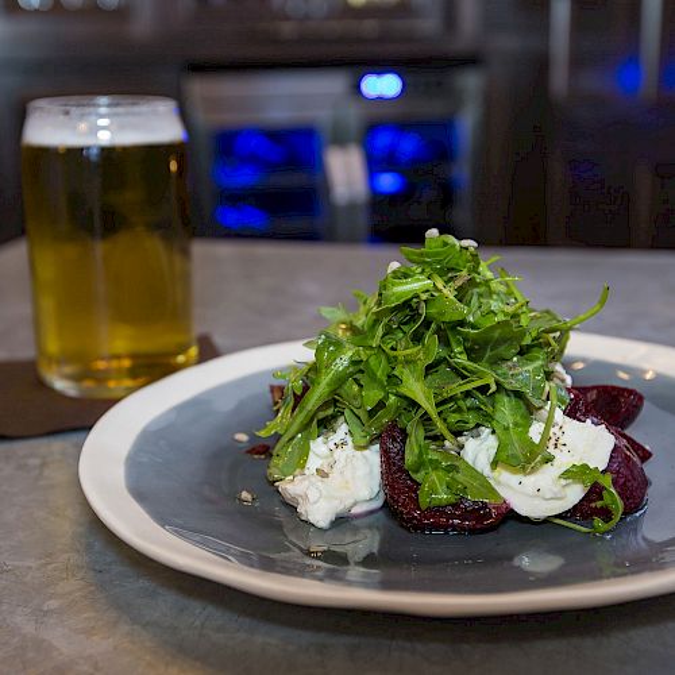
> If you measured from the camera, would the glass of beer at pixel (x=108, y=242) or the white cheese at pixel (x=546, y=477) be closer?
white cheese
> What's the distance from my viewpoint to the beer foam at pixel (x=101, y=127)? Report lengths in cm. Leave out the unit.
67.2
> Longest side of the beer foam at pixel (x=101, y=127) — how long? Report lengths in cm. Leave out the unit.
6.9
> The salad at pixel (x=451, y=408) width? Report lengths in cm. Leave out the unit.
12.8
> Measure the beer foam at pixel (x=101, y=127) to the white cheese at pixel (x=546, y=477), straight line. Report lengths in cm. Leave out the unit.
26.7
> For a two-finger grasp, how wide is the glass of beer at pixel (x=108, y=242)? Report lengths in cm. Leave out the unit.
7.0
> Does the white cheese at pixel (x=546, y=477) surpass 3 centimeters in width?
yes
